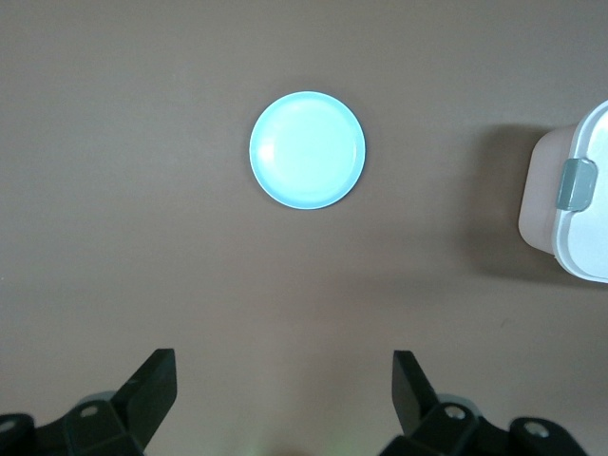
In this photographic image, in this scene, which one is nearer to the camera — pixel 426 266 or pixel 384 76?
pixel 384 76

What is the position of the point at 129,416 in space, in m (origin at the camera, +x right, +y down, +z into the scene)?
(-0.055, 0.057, 0.113)

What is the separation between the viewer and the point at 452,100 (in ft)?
1.95

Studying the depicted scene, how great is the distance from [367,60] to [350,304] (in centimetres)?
40.5

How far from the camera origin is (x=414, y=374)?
0.13 meters

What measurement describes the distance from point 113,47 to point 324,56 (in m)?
0.34

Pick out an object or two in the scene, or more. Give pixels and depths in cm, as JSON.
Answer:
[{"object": "box", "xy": [574, 204], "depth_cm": 46.0}, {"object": "blue plate", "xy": [306, 148], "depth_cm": 60.2}]

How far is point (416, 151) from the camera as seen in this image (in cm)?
60.5

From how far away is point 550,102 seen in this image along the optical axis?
59.3cm

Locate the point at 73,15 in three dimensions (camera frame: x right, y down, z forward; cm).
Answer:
(-37.0, -34.3, 58.0)

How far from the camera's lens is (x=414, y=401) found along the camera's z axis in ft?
0.39

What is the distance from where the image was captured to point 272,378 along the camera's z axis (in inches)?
25.99

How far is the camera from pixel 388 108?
23.49 inches

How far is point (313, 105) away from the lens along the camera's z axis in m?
0.59

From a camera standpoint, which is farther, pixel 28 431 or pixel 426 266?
pixel 426 266

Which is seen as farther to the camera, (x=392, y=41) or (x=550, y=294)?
(x=550, y=294)

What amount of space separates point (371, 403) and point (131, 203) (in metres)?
0.55

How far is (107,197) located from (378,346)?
1.747ft
